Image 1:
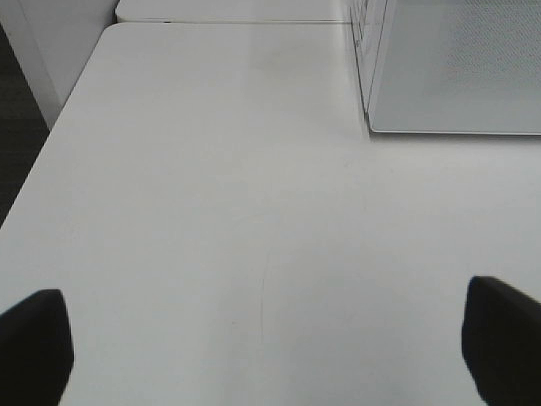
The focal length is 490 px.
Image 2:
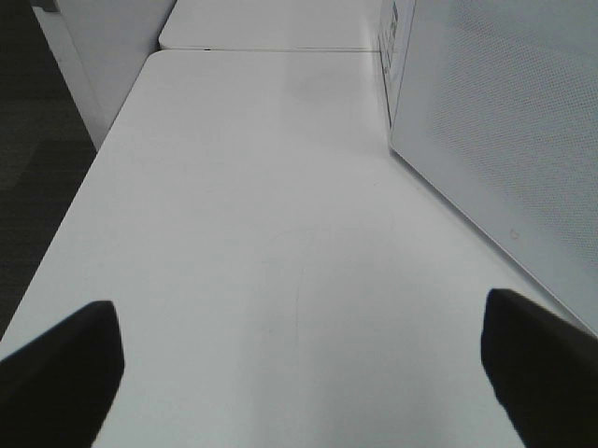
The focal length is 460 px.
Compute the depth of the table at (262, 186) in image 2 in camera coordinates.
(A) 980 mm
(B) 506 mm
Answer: B
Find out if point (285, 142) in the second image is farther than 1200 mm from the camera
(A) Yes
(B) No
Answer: B
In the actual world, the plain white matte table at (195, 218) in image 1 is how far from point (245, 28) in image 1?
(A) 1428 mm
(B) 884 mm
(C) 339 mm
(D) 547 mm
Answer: C
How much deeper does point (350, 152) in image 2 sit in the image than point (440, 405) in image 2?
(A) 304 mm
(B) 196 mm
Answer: B
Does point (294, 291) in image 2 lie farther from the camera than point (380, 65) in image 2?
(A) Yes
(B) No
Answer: B
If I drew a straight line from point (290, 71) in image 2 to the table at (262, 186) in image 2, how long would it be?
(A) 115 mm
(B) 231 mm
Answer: B
